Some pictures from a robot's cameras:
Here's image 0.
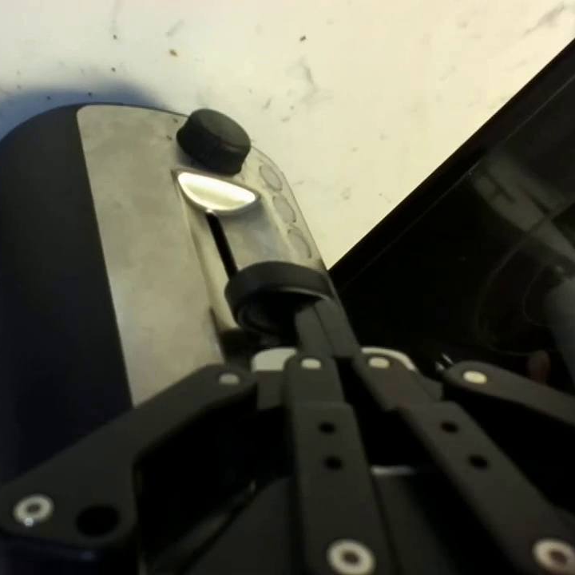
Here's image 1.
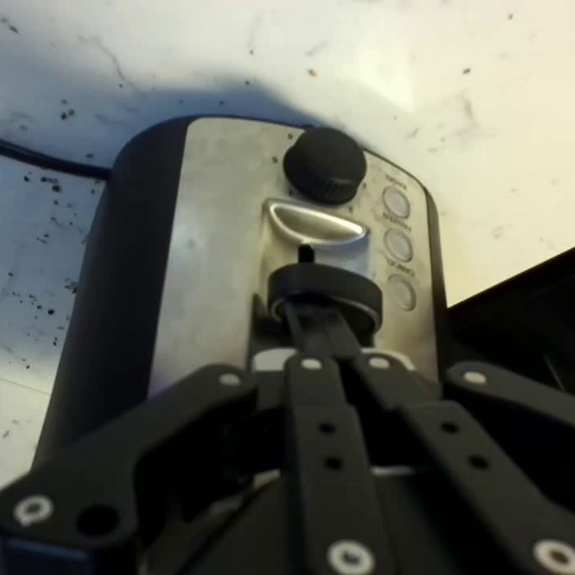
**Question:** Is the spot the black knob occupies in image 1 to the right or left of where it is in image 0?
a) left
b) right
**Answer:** b)

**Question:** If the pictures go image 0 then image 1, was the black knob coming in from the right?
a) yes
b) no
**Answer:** b)

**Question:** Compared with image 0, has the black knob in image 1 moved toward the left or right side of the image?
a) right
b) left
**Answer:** a)

